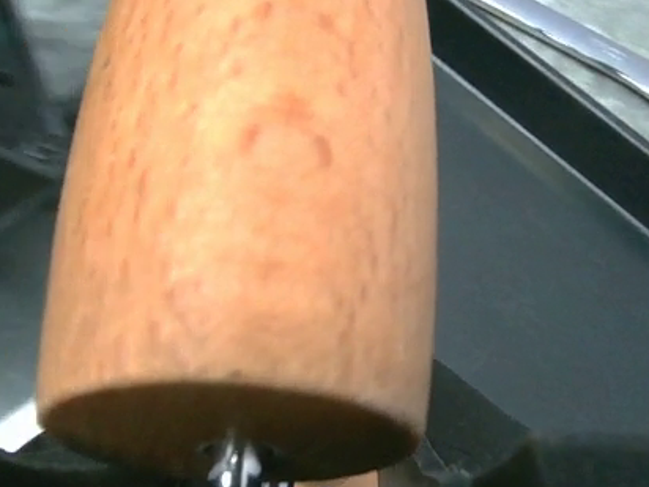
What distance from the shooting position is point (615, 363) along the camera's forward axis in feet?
0.795

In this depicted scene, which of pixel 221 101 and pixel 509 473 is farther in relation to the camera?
pixel 221 101

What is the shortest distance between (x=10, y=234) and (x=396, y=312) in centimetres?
21.6

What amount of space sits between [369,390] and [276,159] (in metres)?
0.020

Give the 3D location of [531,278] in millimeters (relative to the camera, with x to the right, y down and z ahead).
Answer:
(78, 13, 257)

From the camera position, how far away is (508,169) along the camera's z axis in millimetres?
282

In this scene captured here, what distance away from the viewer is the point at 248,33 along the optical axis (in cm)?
6.2

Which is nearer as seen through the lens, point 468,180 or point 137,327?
point 137,327

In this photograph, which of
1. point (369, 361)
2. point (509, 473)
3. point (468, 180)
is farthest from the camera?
point (468, 180)

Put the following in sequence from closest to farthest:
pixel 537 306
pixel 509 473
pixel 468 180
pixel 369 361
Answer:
pixel 509 473
pixel 369 361
pixel 537 306
pixel 468 180

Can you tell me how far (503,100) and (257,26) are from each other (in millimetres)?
251

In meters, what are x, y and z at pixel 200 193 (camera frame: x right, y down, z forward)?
(-0.010, -0.004, 0.056)

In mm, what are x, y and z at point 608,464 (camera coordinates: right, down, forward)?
(14, 11, 32)

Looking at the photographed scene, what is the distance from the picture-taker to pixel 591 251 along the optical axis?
10.46 inches

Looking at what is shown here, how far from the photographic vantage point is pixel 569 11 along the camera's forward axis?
33.9cm

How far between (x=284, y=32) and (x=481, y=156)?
0.232 m

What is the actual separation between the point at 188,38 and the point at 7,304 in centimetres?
19.5

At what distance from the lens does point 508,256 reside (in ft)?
0.854

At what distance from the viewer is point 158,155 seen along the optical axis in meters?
0.058

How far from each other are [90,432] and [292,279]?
2.2 centimetres

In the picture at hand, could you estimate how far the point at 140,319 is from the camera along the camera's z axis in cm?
5.3

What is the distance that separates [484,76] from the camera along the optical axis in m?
0.297
